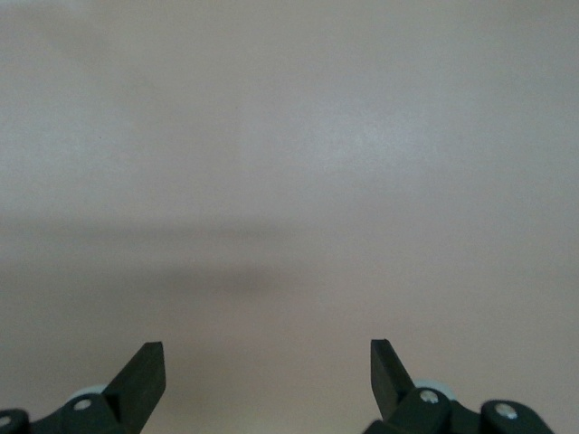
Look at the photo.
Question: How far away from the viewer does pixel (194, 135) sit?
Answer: Looks like 0.592 m.

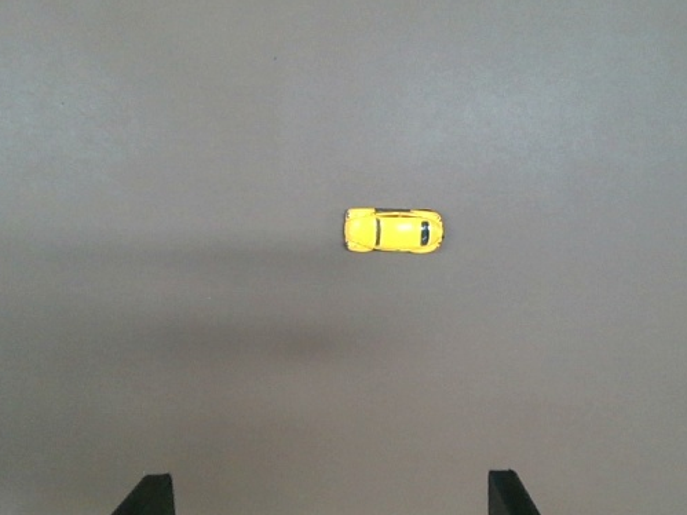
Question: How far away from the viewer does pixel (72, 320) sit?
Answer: Looks like 0.641 m.

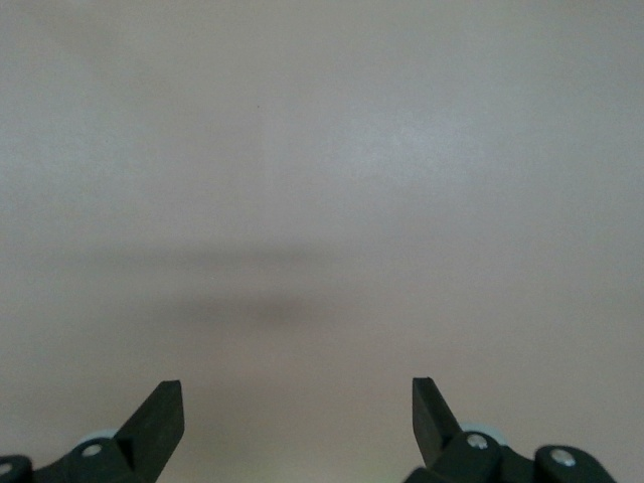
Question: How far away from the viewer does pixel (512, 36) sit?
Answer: Looks like 0.554 m.

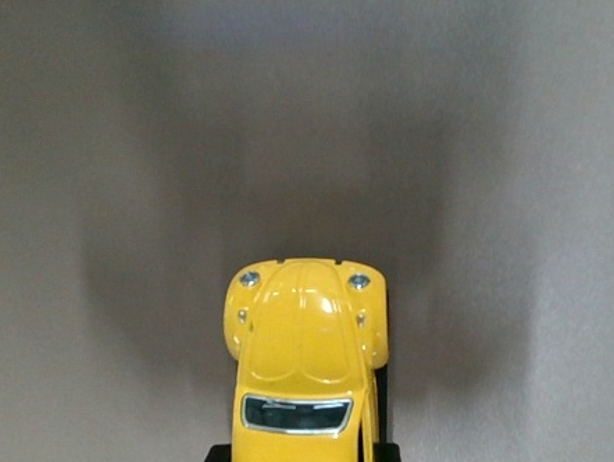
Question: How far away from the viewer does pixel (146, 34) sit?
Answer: Looks like 0.161 m.

